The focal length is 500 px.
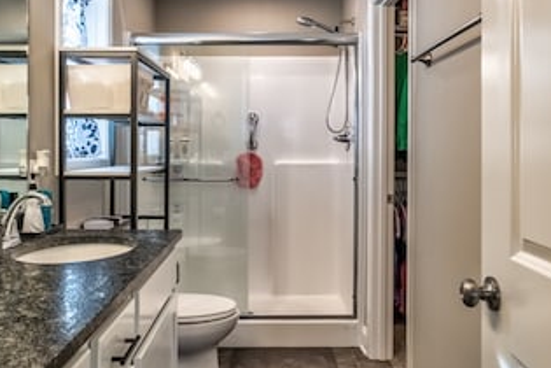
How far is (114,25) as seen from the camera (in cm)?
270

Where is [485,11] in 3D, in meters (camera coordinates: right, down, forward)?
(0.42, -0.35, 0.99)

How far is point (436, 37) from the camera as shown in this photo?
5.80 feet

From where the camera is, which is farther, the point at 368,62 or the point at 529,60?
the point at 368,62

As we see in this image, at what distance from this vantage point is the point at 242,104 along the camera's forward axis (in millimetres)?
3407

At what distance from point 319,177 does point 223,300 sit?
1473 mm

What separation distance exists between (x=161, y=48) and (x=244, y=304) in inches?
69.2

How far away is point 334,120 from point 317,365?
1.74m

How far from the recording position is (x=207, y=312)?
2366mm

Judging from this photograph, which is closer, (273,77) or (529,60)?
(529,60)

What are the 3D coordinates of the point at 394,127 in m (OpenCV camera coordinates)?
(0.68, -0.33, 2.83)

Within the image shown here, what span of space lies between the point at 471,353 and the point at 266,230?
2290mm

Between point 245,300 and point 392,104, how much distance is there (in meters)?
1.56

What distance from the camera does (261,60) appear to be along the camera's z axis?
368 centimetres

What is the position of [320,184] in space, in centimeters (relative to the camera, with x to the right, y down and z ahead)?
(34, 0, 377)

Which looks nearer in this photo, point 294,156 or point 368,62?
point 368,62

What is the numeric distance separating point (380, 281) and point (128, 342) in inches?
73.8

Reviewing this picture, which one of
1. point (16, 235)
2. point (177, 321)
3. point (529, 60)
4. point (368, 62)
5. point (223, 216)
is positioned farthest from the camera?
point (223, 216)

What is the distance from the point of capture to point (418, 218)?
6.72 ft

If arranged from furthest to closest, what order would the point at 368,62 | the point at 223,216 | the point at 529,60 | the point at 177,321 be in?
1. the point at 223,216
2. the point at 368,62
3. the point at 177,321
4. the point at 529,60

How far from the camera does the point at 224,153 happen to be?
3.44 metres

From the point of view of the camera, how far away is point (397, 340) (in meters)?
3.26

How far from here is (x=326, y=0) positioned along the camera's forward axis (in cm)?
362
